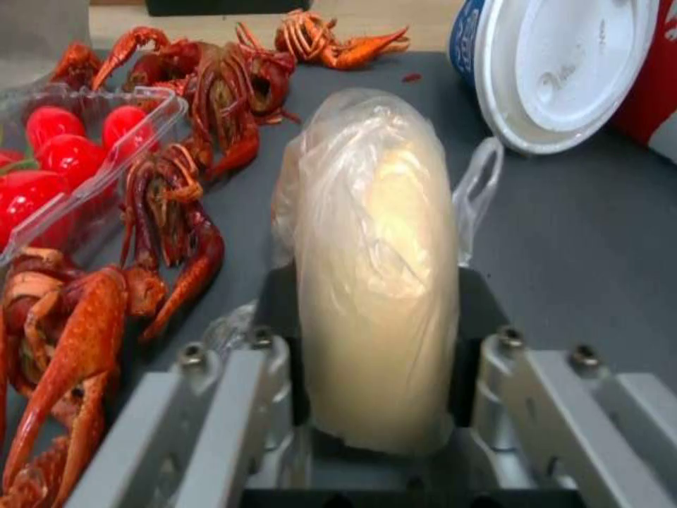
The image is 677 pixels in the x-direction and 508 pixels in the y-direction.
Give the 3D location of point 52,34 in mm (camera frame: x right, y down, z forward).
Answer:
(-235, -135, 276)

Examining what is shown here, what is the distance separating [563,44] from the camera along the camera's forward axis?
173mm

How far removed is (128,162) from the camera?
15.7 centimetres

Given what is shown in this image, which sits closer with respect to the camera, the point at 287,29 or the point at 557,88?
the point at 557,88

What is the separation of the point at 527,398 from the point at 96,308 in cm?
11.3

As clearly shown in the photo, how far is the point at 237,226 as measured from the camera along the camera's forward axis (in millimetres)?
170

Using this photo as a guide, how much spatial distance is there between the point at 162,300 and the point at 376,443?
0.270 feet

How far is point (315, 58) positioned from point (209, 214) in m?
0.182

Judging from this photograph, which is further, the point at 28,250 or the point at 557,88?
the point at 557,88

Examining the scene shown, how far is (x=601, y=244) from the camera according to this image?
0.495 ft

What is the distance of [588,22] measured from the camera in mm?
169

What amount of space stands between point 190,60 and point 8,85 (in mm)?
142

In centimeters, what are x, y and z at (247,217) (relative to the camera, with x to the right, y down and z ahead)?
(-4.7, -1.4, 17.5)

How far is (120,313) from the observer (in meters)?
0.101

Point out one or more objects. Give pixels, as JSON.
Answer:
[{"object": "plastic-wrapped tan ball", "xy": [373, 261]}]

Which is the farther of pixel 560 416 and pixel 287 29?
pixel 287 29

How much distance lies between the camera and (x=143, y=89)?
20.2cm

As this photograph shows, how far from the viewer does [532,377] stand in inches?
2.88
